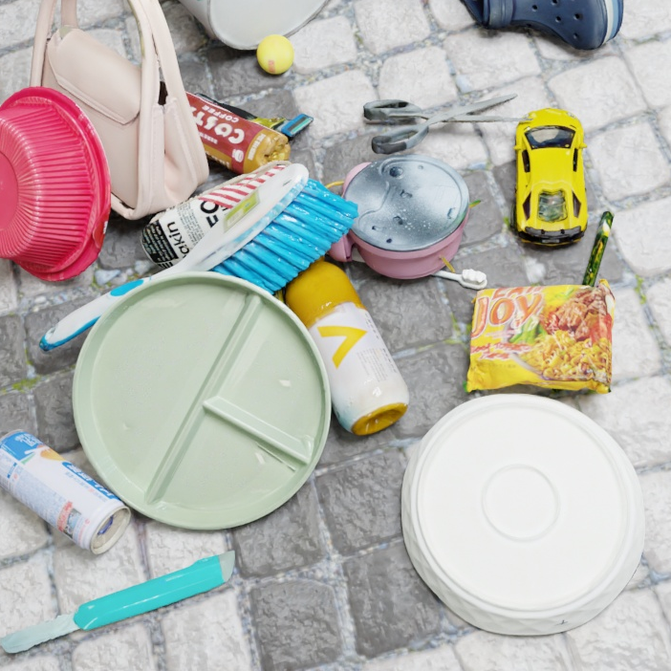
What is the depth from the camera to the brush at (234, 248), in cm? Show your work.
Opposite edges: (45, 350), (307, 171)
Physical size parallel to the image plane: about 28.9 cm
Apparent size = sqrt((307 - 45)^2 + (350 - 171)^2) = 317 px
Focal length: about 880 px
Depth = focal length * physical size / apparent size = 880 * 28.9 / 317 = 80.2 cm
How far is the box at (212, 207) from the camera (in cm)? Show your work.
Opposite edges: (161, 267), (283, 160)
Physical size parallel to the image plane: about 15.4 cm
Apparent size = sqrt((283 - 161)^2 + (267 - 160)^2) = 162 px
Depth = focal length * physical size / apparent size = 880 * 15.4 / 162 = 83.7 cm
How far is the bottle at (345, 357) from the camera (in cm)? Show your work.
Opposite edges: (306, 269), (385, 428)
Physical size parallel to the image plane: about 16.3 cm
Apparent size = sqrt((385 - 306)^2 + (428 - 269)^2) = 178 px
Depth = focal length * physical size / apparent size = 880 * 16.3 / 178 = 80.6 cm
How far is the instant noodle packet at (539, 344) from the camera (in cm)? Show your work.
Opposite edges: (470, 336), (612, 336)
Physical size parallel to the image plane: about 12.6 cm
Apparent size = 612 - 470 = 142 px
Depth = focal length * physical size / apparent size = 880 * 12.6 / 142 = 78.1 cm
